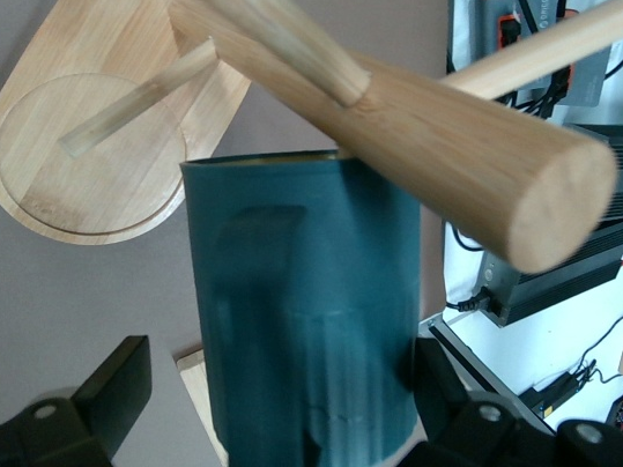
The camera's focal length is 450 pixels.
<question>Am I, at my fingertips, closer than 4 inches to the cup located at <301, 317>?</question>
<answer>yes</answer>
